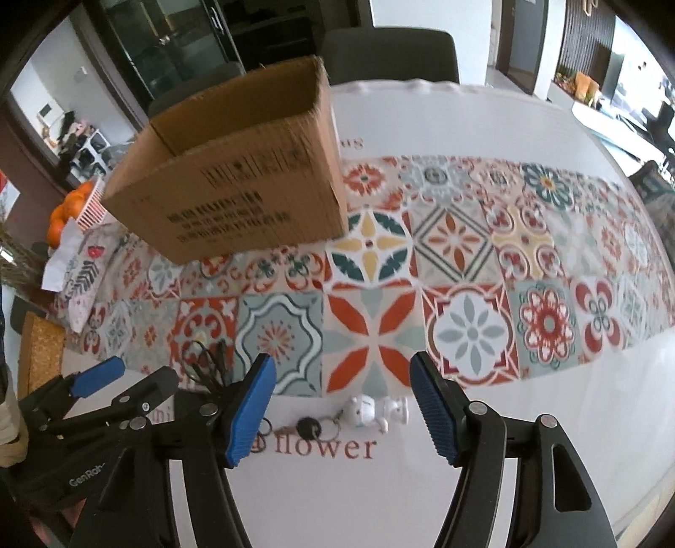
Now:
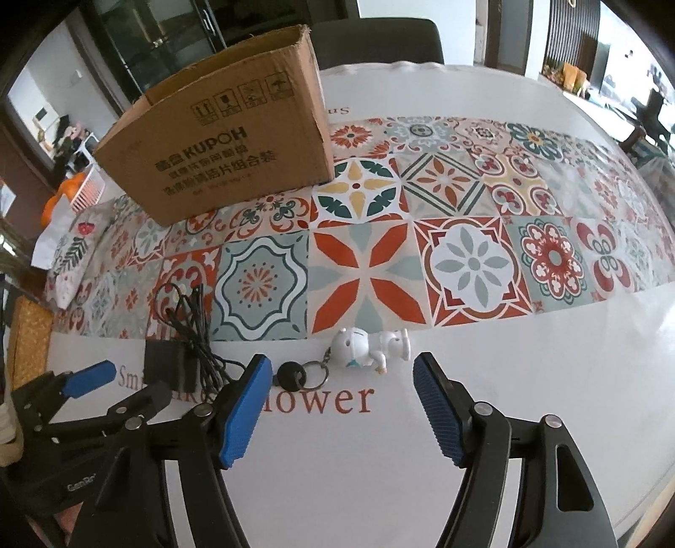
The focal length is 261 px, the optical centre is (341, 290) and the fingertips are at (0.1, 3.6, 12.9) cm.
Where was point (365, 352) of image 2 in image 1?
[371, 418]
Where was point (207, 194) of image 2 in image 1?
[221, 242]
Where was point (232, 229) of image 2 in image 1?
[248, 280]
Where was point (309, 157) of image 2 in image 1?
[324, 219]
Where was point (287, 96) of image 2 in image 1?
[304, 166]
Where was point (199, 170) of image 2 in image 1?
[213, 224]
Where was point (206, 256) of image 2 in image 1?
[223, 306]
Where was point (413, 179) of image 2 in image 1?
[425, 238]
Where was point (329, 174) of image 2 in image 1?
[343, 231]
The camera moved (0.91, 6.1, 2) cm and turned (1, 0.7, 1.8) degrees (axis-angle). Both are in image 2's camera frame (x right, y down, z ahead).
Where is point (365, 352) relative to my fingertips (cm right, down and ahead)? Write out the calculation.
In image 1: (371, 418)
Lens distortion: too large to triangulate
Depth by eye ≈ 15.7 cm
Right of the camera = (x − centre x) × depth / focal length = (365 − 341) × 15.7 / 261 = 1.4 cm
Down from the camera = (y − centre y) × depth / focal length = (352 − 290) × 15.7 / 261 = 3.7 cm
Offset = (right, down, depth) − fingertips = (1.4, 3.7, 15.7) − (0.1, 3.6, 12.9) = (1.3, 0.1, 2.8) cm
Between the fingers? no
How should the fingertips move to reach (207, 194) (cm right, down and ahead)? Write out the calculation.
In image 1: (221, 242)
Lens distortion: too large to triangulate
Depth by eye ≈ 24.2 cm
Right of the camera ≈ -14.5 cm
Down from the camera ≈ -10.3 cm
Offset = (right, down, depth) − fingertips = (-14.5, -10.3, 24.2) − (0.1, 3.6, 12.9) = (-14.6, -13.9, 11.3) cm
Between the fingers? no
